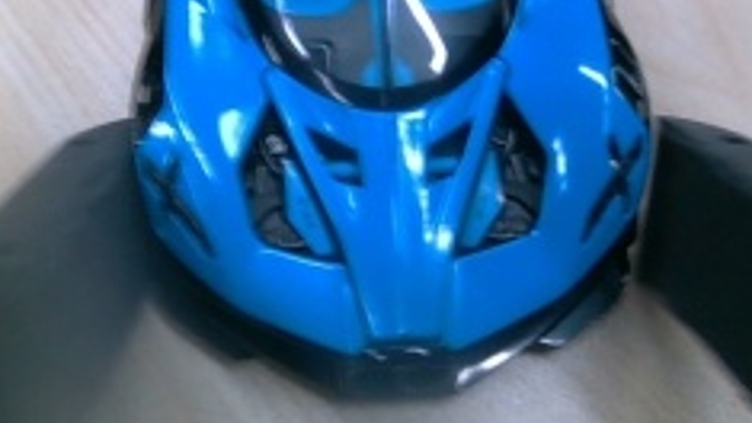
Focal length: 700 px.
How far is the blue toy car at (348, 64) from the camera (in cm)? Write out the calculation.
Real size ≈ 5.9 cm
Opposite edges: (142, 64), (635, 64)
Size in pixels = 635 − 142 = 493 px
Depth = focal length × real size / size in pixels = 700 × 5.9 / 493 = 8.4 cm
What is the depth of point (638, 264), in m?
0.09
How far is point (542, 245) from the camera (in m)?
0.09
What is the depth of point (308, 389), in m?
0.10
